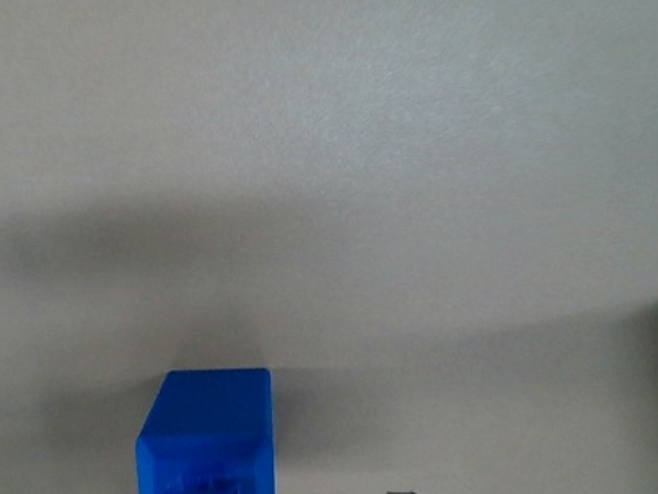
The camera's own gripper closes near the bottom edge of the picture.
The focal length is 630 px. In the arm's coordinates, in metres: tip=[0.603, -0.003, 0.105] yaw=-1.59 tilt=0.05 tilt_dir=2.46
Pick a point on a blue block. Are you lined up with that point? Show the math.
Blue block: at (207, 436)
Where the gripper would land: (220, 413)
Error right in the image ≈ -0.003 m
Error up in the image ≈ -0.004 m
Image right, in the arm's axes = (cos(yaw), sin(yaw)) = (cos(-1.59), sin(-1.59)) = (-0.019, -1.000)
Image up, in the arm's axes = (-sin(yaw), cos(yaw)) = (1.000, -0.019)
Move = error right * image right + error up * image up = -0.003 * (-0.019, -1.000) + (-0.004) * (1.000, -0.019) = (-0.004, 0.003) m
New position = tip + move = (0.603, -0.003) + (-0.004, 0.003) = (0.599, 0.000) m
Length of the move = sqrt((-0.004)^2 + 0.003^2) = 0.005 m
Lined up (within 0.02 m)? 0.005 < 0.02, so yes
